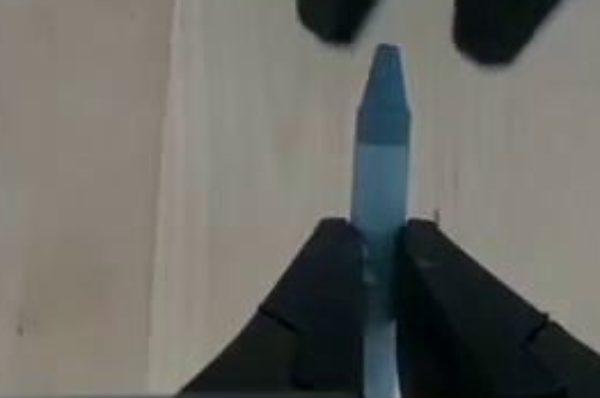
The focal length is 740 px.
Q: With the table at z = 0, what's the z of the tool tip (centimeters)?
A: 8.6 centimeters
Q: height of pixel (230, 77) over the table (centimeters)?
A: 0.0 centimeters
